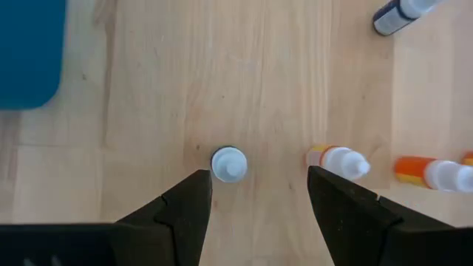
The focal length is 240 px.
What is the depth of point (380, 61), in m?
0.170
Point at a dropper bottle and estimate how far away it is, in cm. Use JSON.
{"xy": [228, 164], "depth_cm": 13.3}
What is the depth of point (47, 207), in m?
0.141
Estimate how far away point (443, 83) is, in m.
0.176
